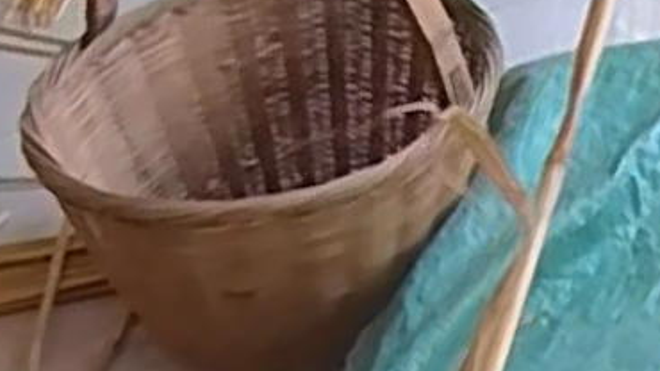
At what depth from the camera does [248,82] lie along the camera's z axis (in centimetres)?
144.5

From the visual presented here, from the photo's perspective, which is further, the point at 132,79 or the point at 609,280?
the point at 132,79

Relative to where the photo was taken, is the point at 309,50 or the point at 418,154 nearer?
the point at 418,154

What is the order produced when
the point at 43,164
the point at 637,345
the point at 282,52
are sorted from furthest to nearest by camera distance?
the point at 282,52 → the point at 43,164 → the point at 637,345

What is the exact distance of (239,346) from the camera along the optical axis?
1183 millimetres

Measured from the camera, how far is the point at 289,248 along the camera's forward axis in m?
1.083

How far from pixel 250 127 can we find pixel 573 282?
0.469m

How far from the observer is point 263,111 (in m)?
1.456

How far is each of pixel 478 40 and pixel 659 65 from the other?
0.177m

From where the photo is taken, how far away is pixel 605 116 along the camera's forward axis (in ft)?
4.248

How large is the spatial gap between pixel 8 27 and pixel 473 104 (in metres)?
1.033

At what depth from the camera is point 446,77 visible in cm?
109.9

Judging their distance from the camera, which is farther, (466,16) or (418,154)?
(466,16)

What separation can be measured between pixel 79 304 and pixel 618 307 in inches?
21.72

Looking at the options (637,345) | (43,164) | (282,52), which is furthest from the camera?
(282,52)

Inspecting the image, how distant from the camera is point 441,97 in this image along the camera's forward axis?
3.625 feet

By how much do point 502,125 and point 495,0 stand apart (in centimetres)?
84.2

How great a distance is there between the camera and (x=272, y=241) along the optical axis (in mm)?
1072

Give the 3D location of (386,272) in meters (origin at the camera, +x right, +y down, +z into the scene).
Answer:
(0.047, 0.073, 1.156)

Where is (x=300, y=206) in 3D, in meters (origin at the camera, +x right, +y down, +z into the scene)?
(-0.023, 0.016, 1.069)

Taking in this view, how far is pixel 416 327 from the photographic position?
1.051 meters

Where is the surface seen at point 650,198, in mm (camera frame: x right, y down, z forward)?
(266, 11, 1148)

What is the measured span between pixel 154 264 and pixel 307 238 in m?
0.142
